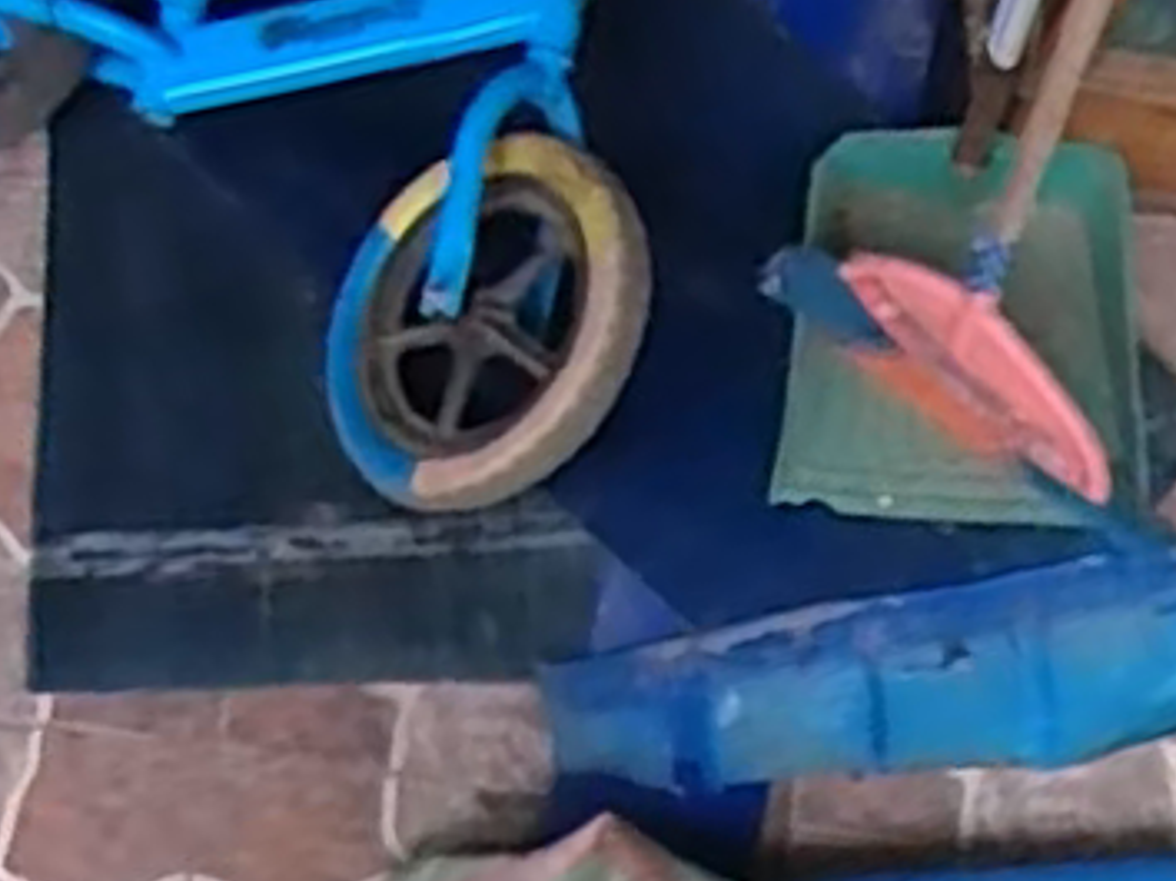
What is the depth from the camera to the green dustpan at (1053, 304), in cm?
138.3
